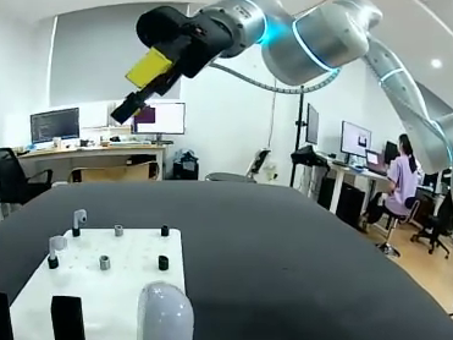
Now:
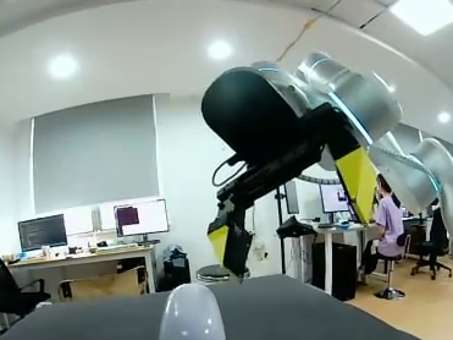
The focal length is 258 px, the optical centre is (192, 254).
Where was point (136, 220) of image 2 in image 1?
[152, 120]
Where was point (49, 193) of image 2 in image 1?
[66, 88]
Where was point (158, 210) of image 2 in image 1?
[176, 113]
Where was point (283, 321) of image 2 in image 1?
[288, 219]
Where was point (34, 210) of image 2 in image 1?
[49, 103]
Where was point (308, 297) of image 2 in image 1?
[312, 209]
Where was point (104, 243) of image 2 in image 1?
[117, 139]
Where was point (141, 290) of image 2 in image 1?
[151, 181]
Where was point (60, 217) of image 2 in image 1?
[75, 110]
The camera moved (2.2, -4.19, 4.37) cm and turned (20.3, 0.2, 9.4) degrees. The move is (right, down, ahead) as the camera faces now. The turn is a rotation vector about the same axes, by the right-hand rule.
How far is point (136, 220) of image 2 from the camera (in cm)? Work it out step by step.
In image 1: (152, 120)
Lens distortion: too large to triangulate
Depth ≈ 259.5 cm
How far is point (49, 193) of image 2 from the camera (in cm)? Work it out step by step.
In image 1: (66, 88)
Lens distortion: too large to triangulate
Depth ≈ 273.0 cm
